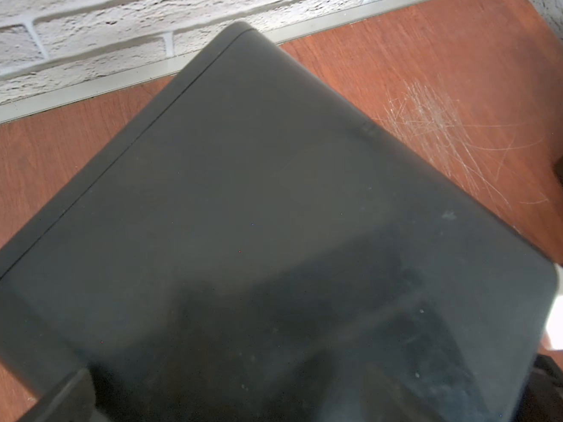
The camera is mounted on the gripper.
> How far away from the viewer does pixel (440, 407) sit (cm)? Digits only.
11.8
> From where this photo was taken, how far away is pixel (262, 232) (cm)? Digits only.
12.3
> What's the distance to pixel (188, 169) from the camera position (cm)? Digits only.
12.3
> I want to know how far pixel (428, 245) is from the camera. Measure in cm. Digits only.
14.1
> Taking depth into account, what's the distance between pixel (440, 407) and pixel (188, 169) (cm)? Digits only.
13.1
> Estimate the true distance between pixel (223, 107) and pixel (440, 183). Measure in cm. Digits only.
11.0
